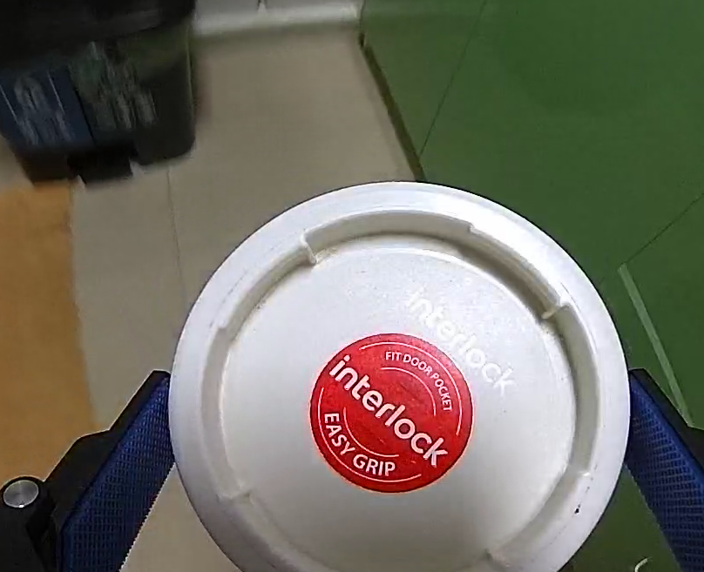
Q: What's the camera's distance to the round white lid at column 399, row 409? No need to be exact.
A: 10 cm.
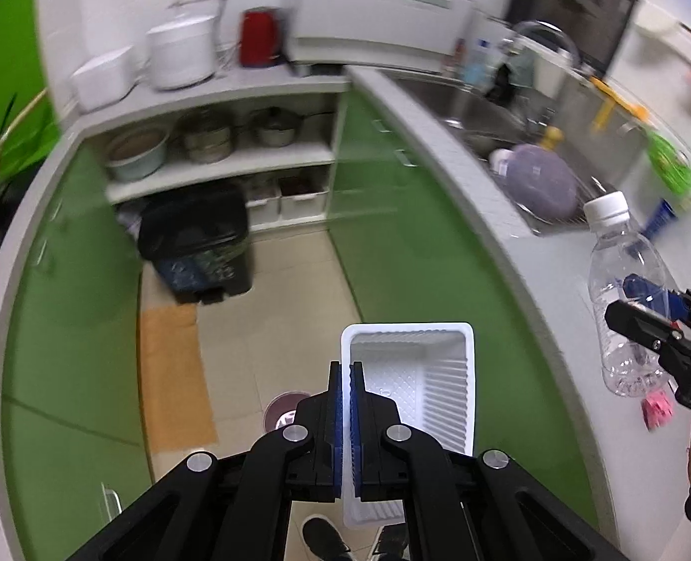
Q: What's the camera's distance to the white plastic tray at column 435, row 383? No need to be exact.
A: 13 cm.
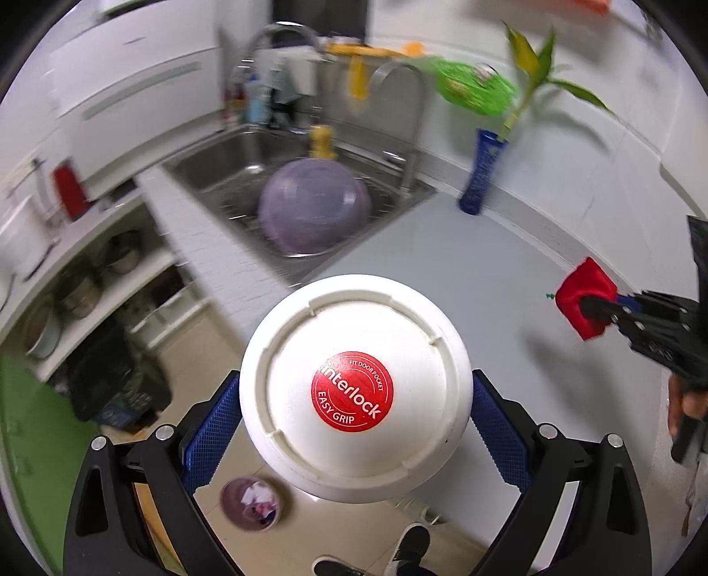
Q: What's the camera's distance to the tap at column 410, row 171? No need to be exact.
A: 51 cm.
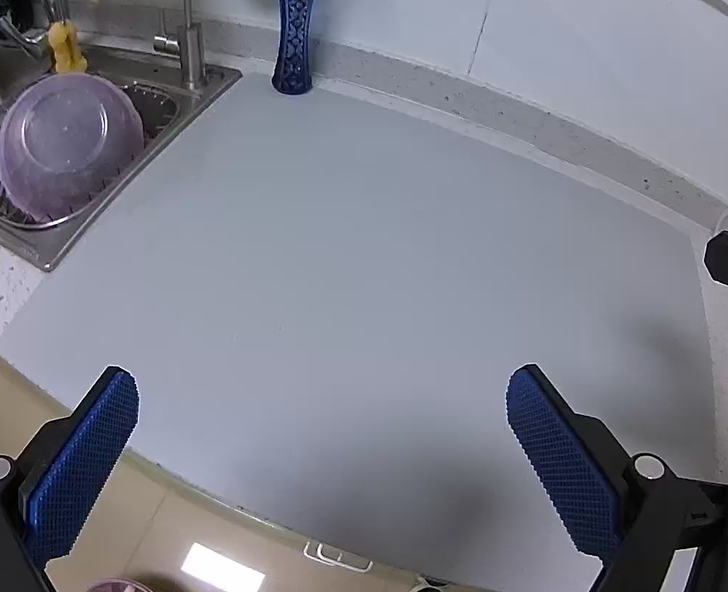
Q: What's the camera's distance to the grey counter mat at column 356, row 251? No need to be exact.
A: 42 cm.
